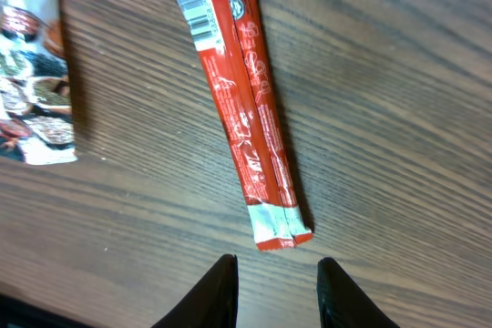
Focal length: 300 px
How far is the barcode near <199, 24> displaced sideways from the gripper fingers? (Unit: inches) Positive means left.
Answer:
1.3
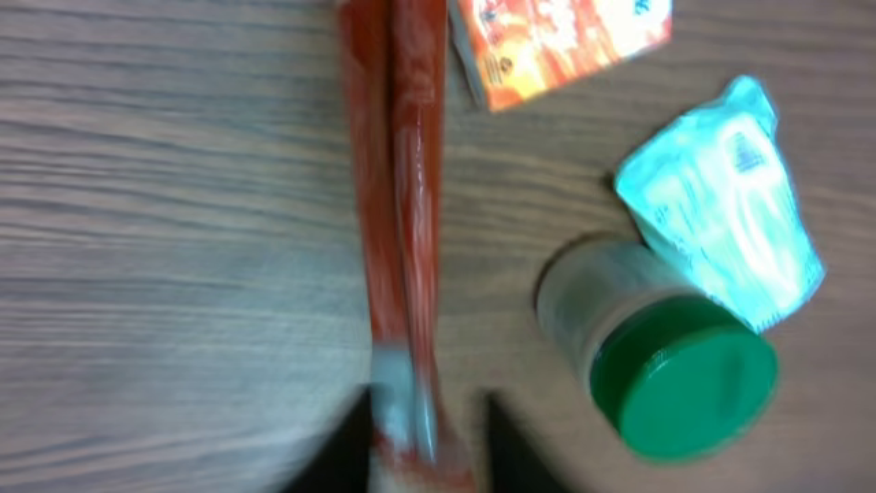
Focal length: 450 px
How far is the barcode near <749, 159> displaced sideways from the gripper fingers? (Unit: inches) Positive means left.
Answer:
-5.6
